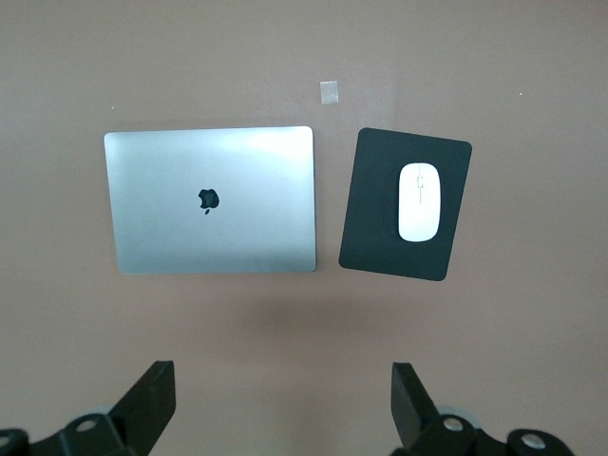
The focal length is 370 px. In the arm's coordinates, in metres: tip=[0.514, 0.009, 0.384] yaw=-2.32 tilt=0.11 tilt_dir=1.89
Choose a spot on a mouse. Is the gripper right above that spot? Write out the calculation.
Mouse: at (419, 178)
Going straight down, the gripper lands at: (314, 226)
Error right in the picture ≈ 0.148 m
Error up in the picture ≈ 0.067 m
Picture right, in the arm's axes = (cos(yaw), sin(yaw)) = (cos(-2.32), sin(-2.32)) = (-0.681, -0.732)
Picture up, in the arm's axes = (-sin(yaw), cos(yaw)) = (0.732, -0.681)
Move = error right · picture right + error up · picture up = 0.148 · (-0.681, -0.732) + 0.067 · (0.732, -0.681) = (-0.052, -0.154) m
Goal = tip + move = (0.514, 0.009) + (-0.052, -0.154) = (0.462, -0.145) m
Distance to move = √((-0.052)² + (-0.154)²) = 0.163 m
Lined up (within 0.02 m)? 0.163 ≥ 0.02, so no
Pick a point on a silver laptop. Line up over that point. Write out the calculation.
Silver laptop: at (205, 199)
Going straight down, the gripper lands at: (314, 226)
Error right in the picture ≈ -0.157 m
Error up in the picture ≈ 0.041 m
Picture right, in the arm's axes = (cos(yaw), sin(yaw)) = (cos(-2.32), sin(-2.32)) = (-0.681, -0.732)
Picture up, in the arm's axes = (-sin(yaw), cos(yaw)) = (0.732, -0.681)
Move = error right · picture right + error up · picture up = -0.157 · (-0.681, -0.732) + 0.041 · (0.732, -0.681) = (0.137, 0.087) m
Goal = tip + move = (0.514, 0.009) + (0.137, 0.087) = (0.651, 0.096) m
Distance to move = √(0.137² + 0.087²) = 0.162 m
Lined up already (within 0.02 m)? 0.162 ≥ 0.02, so no
